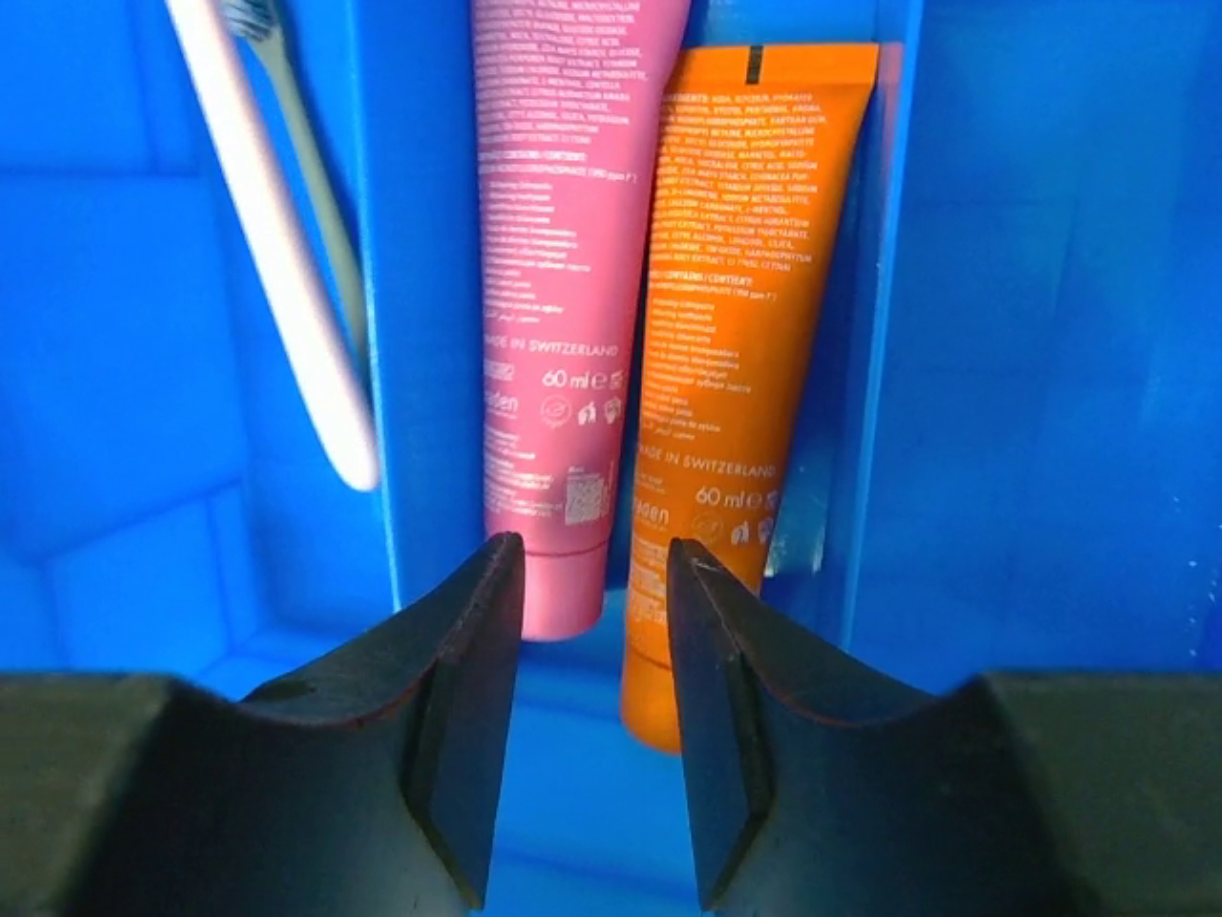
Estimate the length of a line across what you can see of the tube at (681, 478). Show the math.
Actual size ≈ 14.8 cm
Edges: (626, 726), (778, 46)
Size in pixels = √((778 - 626)² + (726 - 46)²) = 697 px
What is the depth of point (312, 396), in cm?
16.6
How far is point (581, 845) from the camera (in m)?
0.15
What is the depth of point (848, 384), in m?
0.15
